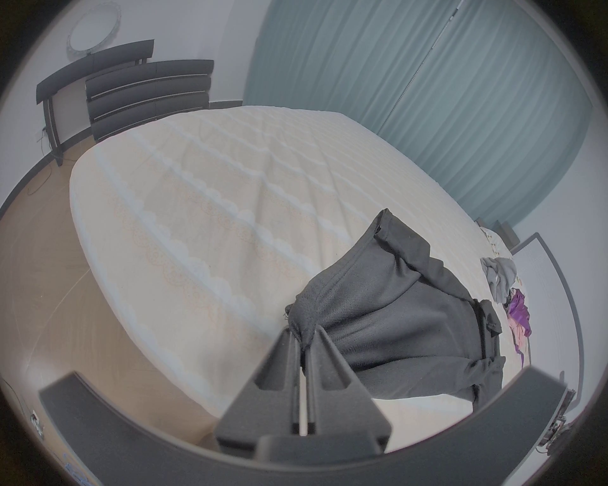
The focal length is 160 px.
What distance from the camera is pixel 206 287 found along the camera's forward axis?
0.13m

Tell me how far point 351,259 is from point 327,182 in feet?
0.56

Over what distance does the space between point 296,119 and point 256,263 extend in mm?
568

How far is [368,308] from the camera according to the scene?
6.09 inches

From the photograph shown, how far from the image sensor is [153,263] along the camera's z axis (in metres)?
0.12

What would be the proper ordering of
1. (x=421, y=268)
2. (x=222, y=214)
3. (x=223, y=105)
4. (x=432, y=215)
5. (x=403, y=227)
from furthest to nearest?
(x=223, y=105), (x=432, y=215), (x=403, y=227), (x=421, y=268), (x=222, y=214)

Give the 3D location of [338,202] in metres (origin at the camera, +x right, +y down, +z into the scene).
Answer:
(0.058, -0.066, 0.264)

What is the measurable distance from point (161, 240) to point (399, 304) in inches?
10.62

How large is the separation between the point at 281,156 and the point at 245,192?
0.443 ft

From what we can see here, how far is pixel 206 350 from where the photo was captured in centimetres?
10.1

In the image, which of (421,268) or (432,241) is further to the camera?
(432,241)

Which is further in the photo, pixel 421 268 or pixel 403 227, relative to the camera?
pixel 403 227

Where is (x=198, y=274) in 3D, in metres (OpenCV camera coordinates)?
(-0.093, 0.028, 0.130)

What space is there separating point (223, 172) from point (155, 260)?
151 millimetres

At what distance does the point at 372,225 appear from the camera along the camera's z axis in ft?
0.83

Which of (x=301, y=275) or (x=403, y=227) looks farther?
(x=403, y=227)

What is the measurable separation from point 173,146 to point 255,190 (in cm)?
17.9

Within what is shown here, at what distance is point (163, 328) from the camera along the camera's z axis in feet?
0.32

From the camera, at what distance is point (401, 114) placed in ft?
3.35

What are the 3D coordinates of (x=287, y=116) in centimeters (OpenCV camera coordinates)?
(-5.4, -43.7, 48.0)

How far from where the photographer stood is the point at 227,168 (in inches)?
8.65

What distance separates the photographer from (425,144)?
3.498 ft

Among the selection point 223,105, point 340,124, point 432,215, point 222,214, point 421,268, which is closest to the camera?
point 222,214
